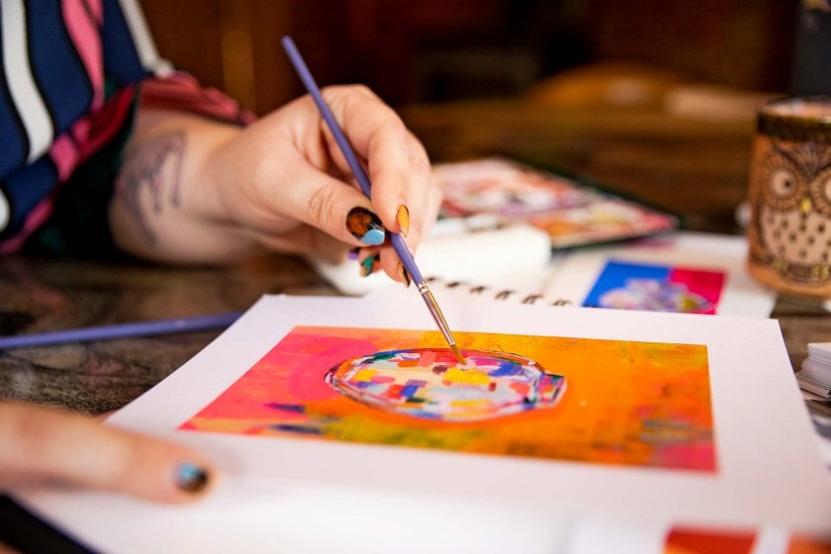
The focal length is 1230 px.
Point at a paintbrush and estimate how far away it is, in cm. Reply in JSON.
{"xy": [365, 188], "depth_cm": 54.1}
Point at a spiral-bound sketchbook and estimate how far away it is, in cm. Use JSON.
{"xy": [632, 279], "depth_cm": 59.1}
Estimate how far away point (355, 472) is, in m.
0.397
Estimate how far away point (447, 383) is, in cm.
45.2
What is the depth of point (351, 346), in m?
0.486
